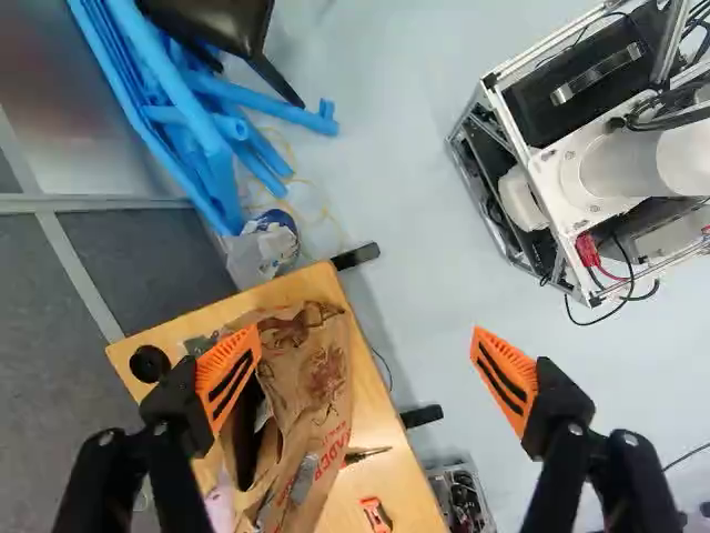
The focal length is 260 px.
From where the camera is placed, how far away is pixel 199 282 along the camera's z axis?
1.002 metres

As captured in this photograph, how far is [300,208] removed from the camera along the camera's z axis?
1.176m

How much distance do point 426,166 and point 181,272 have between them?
3.319ft

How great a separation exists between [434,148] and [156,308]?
1.128 metres

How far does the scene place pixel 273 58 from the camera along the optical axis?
3.436 ft

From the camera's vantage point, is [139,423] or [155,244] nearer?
[139,423]

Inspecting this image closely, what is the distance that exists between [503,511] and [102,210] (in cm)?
224.1

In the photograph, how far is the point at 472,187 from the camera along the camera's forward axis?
1.006 meters

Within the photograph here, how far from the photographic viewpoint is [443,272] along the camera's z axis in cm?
116.2

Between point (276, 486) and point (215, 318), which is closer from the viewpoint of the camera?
point (276, 486)

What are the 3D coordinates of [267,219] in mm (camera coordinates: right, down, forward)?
(-400, -235, 1083)

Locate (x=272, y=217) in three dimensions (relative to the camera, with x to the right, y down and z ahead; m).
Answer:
(-0.385, -0.246, 1.094)

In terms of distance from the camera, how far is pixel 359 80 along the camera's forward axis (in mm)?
1025

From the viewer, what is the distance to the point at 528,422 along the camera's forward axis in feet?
0.383

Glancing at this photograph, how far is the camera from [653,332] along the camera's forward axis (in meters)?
1.104

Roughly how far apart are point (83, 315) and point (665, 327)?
202.7cm

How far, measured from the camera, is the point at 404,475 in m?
0.585

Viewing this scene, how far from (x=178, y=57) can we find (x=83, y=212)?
622 millimetres

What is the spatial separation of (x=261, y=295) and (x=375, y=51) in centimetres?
103.7

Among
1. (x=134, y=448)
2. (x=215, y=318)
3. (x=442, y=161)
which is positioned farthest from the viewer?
(x=442, y=161)

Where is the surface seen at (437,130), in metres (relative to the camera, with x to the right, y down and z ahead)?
(0.282, -0.573, 1.033)

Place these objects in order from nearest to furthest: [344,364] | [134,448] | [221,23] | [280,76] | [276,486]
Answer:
[134,448] → [276,486] → [344,364] → [221,23] → [280,76]

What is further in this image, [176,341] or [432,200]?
[432,200]
